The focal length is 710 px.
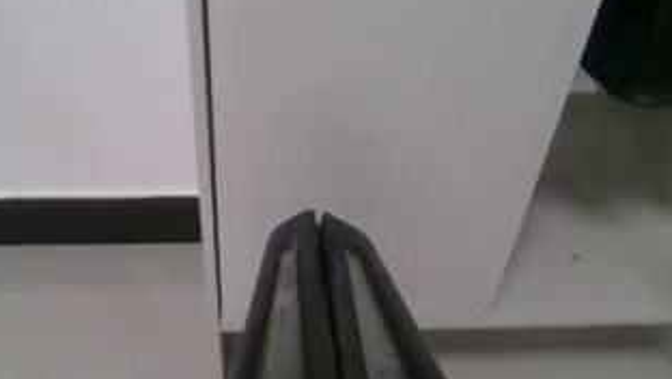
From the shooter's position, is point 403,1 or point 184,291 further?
point 184,291

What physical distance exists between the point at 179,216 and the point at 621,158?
0.46 m

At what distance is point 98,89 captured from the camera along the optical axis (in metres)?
0.65

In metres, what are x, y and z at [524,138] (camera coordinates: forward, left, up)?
(0.465, -0.118, 0.031)

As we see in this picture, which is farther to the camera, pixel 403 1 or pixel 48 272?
pixel 48 272

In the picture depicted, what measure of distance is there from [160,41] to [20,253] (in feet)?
0.95

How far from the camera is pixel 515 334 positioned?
2.293 ft

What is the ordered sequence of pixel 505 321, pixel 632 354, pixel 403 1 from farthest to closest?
1. pixel 632 354
2. pixel 505 321
3. pixel 403 1

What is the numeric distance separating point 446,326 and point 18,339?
414mm

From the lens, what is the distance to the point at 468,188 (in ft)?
1.58

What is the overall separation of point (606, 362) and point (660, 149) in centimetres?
21.3

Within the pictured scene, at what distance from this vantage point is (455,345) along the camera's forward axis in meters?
0.69

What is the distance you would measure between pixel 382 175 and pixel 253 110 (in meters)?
0.10

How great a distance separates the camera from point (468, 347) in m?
0.68

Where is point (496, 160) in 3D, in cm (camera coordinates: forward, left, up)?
(47.2, -10.2, 1.8)

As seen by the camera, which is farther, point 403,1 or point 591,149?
point 591,149

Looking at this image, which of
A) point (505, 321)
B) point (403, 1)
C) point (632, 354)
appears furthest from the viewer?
point (632, 354)

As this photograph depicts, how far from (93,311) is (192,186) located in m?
0.17

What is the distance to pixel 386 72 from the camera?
420 mm

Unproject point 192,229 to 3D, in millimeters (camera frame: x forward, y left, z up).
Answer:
(751, 158, -44)

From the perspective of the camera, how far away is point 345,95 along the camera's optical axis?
1.395 ft

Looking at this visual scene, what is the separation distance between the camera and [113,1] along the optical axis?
0.61 metres

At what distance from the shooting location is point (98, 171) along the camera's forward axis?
704mm
